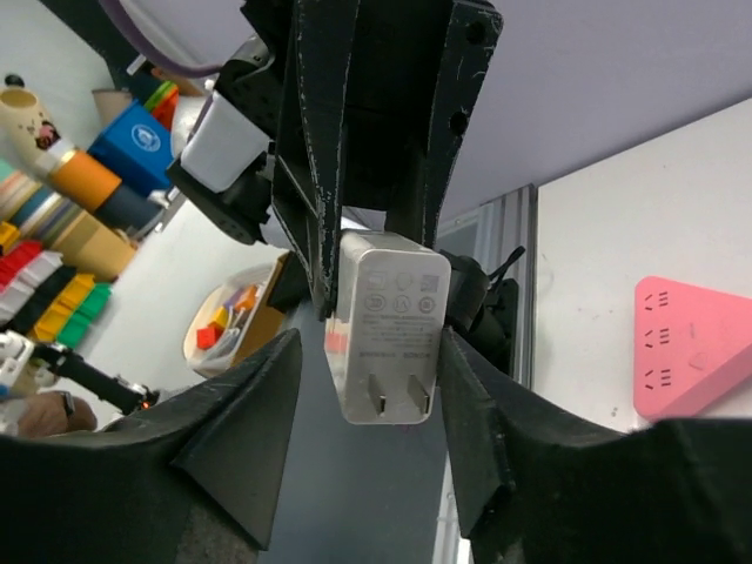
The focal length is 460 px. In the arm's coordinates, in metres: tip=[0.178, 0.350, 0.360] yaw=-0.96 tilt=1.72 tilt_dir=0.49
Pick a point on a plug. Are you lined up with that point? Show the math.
Plug: at (384, 326)
Spot straight below the gripper: (369, 336)
Error right in the picture ≈ 0.011 m
Error up in the picture ≈ -0.005 m (as if seen from straight overhead; perspective puts the point's pixel above the landing spot)
Picture right, in the arm's axes = (cos(yaw), sin(yaw)) = (cos(-0.96), sin(-0.96)) = (0.574, -0.819)
Picture up, in the arm's axes = (-sin(yaw), cos(yaw)) = (0.819, 0.574)
Move = error right * picture right + error up * picture up = 0.011 * (0.574, -0.819) + (-0.005) * (0.819, 0.574) = (0.002, -0.012) m
New position = tip + move = (0.178, 0.350) + (0.002, -0.012) = (0.180, 0.338) m
Distance to move = sqrt(0.002^2 + (-0.012)^2) = 0.012 m
Lined up (within 0.02 m)? 0.012 < 0.02, so yes
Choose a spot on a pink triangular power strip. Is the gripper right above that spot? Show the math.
Pink triangular power strip: at (693, 331)
Spot straight below the gripper: (369, 336)
Error right in the picture ≈ 0.101 m
Error up in the picture ≈ 0.179 m
Picture right, in the arm's axes = (cos(yaw), sin(yaw)) = (cos(-0.96), sin(-0.96)) = (0.574, -0.819)
Picture up, in the arm's axes = (-sin(yaw), cos(yaw)) = (0.819, 0.574)
Move = error right * picture right + error up * picture up = 0.101 * (0.574, -0.819) + 0.179 * (0.819, 0.574) = (0.205, 0.020) m
New position = tip + move = (0.178, 0.350) + (0.205, 0.020) = (0.383, 0.370) m
Distance to move = sqrt(0.205^2 + 0.020^2) = 0.206 m
Lined up (within 0.02 m)? 0.206 >= 0.02, so no
